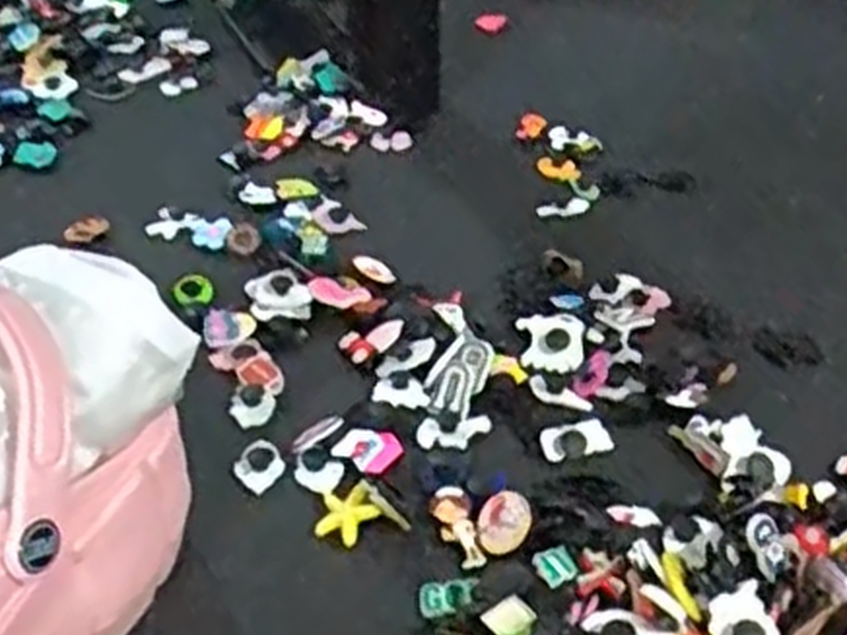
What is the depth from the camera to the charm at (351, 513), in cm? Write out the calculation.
Opposite edges: (363, 485), (318, 538)
Real span parallel to the image plane ~ 2.8 cm
Span in the image = sqrt((363 - 318)**2 + (538 - 485)**2) = 70 px
Focal length ~ 1100 px
Distance = focal length * real span / span in the image = 1100 * 2.8 / 70 = 44.0 cm
